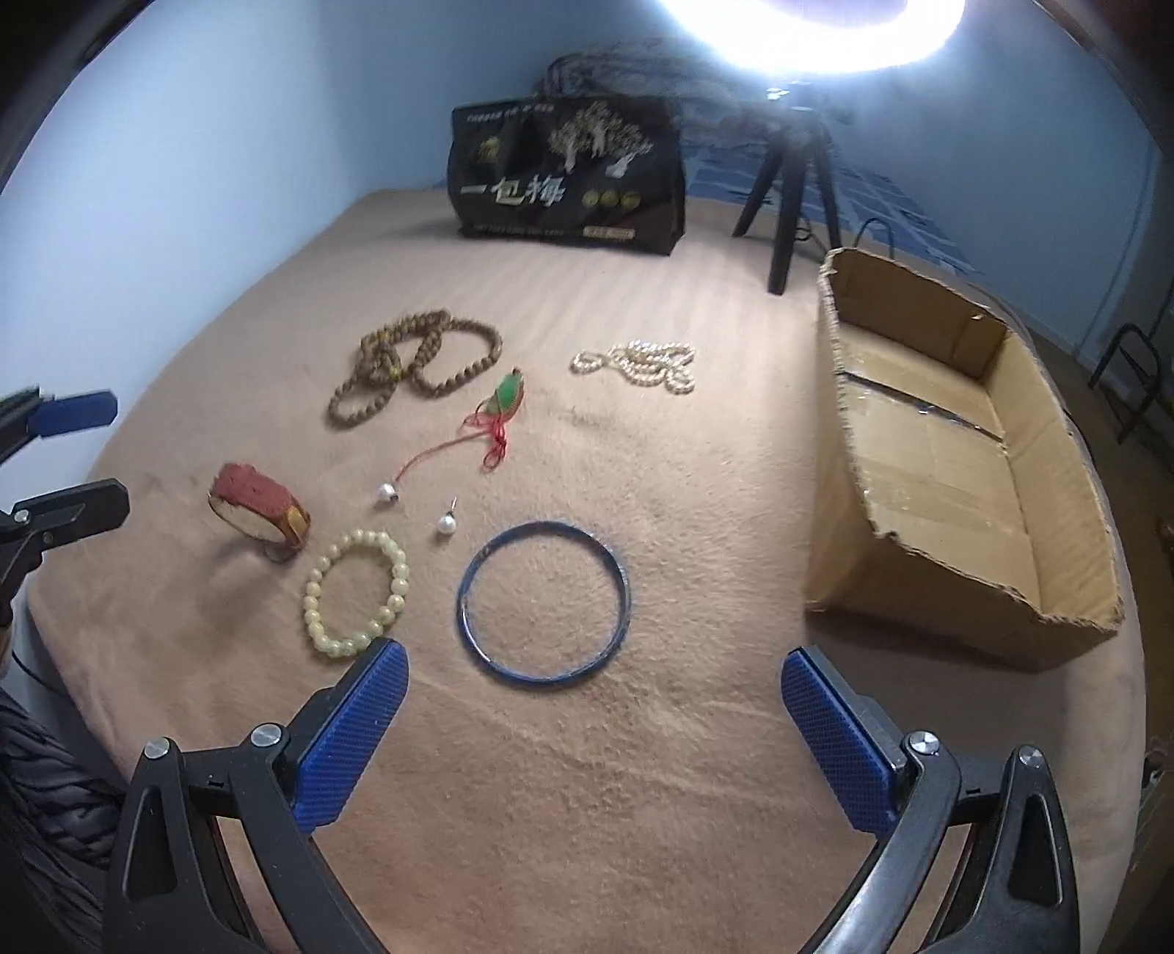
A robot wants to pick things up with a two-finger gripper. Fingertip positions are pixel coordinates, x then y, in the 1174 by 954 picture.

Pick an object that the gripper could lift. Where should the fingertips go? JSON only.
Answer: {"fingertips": [[249, 571], [279, 467]]}

